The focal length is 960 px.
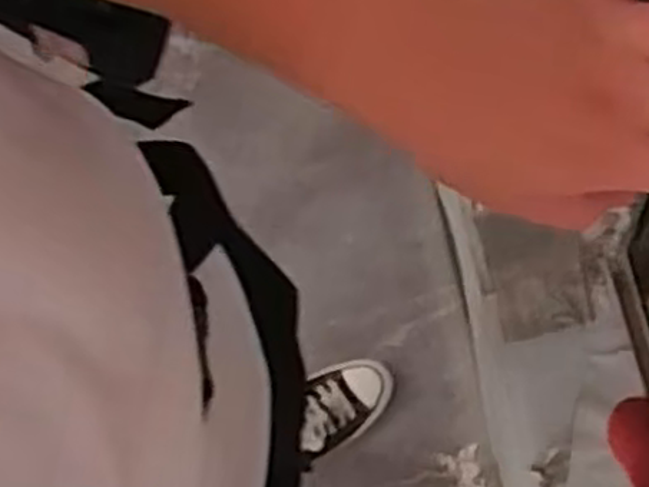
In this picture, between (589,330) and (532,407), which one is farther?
(532,407)

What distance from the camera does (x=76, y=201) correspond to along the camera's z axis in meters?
0.381

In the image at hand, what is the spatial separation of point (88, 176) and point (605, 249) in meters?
0.498

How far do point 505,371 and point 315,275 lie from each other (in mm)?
366

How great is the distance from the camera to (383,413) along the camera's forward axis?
154.0 cm

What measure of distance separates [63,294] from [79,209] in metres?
0.040

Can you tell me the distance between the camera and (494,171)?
0.357m

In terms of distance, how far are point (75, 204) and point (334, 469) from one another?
1270 mm

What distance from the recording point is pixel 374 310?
5.346 ft

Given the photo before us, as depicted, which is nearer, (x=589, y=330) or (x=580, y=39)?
(x=580, y=39)

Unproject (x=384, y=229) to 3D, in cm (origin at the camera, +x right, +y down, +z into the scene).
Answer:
(11.1, -2.5, 165.6)

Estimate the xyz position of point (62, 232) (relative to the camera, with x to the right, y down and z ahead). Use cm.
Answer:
(-8.7, -0.5, 36.3)

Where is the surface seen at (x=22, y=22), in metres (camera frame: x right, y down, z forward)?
(-0.119, -0.092, 0.423)

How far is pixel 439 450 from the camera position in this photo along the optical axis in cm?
153.0

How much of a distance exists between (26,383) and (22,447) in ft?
0.064

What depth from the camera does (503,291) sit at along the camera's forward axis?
0.810 meters

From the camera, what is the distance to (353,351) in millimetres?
1631

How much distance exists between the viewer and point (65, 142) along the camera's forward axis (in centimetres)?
39.6

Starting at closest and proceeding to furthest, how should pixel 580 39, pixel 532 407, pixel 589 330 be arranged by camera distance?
pixel 580 39
pixel 589 330
pixel 532 407

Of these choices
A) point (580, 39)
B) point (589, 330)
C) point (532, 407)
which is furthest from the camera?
point (532, 407)

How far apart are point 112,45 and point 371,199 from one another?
1.279 metres

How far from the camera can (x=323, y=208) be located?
170.8 cm

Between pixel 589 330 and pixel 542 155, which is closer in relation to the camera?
pixel 542 155
